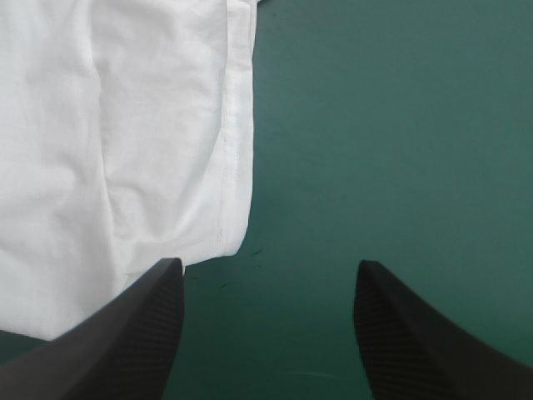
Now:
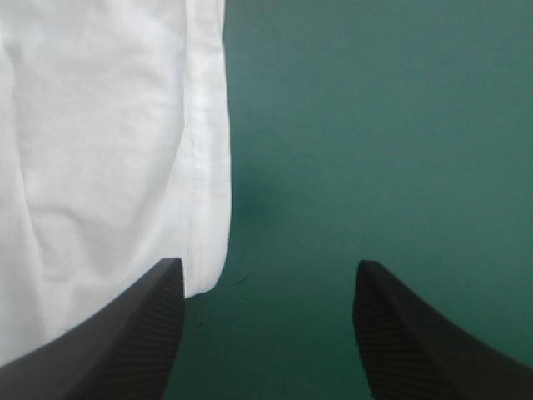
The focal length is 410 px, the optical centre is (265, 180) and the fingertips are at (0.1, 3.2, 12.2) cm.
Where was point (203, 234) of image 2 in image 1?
[230, 210]
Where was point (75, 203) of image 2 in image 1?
[140, 180]
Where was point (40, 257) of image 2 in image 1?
[113, 219]
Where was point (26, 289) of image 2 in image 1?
[101, 244]
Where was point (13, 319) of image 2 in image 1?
[87, 268]
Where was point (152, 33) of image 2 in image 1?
[204, 55]
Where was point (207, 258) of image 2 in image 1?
[232, 229]
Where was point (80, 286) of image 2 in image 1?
[140, 242]
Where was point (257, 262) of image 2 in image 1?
[271, 235]
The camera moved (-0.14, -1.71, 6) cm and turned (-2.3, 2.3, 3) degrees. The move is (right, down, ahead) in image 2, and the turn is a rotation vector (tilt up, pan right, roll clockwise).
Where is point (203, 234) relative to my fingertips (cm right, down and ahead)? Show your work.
In image 1: (230, 210)
Lens distortion: small
Corrected for the turn = (230, 210) rotated by (2.3, -2.3, -3) degrees = (215, 196)
Parallax in y = 196 - 234 = -38 px
Pixels from centre = 196 - 180 = 16 px
Depth = (focal length · move down - pixels from centre · move ahead) / parallax = (410 · (-1.71) - 16 · 6) / (-38) = (-701.1 - 96) / (-38) = -797.1 / (-38) = 21.0 cm
Right of the camera = (x - centre x) · depth / focal length = (203 - 265) · 21.0 / 410 = -3.2 cm
Down from the camera = (y - centre y) · depth / focal length = (234 - 180) · 21.0 / 410 = 2.8 cm
From the fingertips = (right, down, depth) - fingertips = (-3.2, 2.8, 21.0) - (0.1, 3.2, 12.2) = (-3.3, -0.4, 8.8) cm
Between the fingers? no
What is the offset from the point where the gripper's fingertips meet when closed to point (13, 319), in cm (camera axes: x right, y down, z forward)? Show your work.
In image 1: (87, 268)
Lens distortion: small
Corrected for the turn = (87, 268) rotated by (2.3, -2.3, -3) degrees = (73, 262)
Parallax in x = 73 - 13 = 60 px
Pixels from centre = 73 - 265 = -192 px
Depth = (focal length · move right - pixels from centre · move ahead) / parallax = (410 · (-0.14) - (-192) · 6) / 60 = (-57.4 - (-1152)) / 60 = 1094.6 / 60 = 18.2 cm
Right of the camera ≈ -11.0 cm
Down from the camera ≈ 6.1 cm
From the fingertips = (right, down, depth) - fingertips = (-11.0, 6.1, 18.2) - (0.1, 3.2, 12.2) = (-11.1, 2.9, 6.0) cm
Between the fingers? no
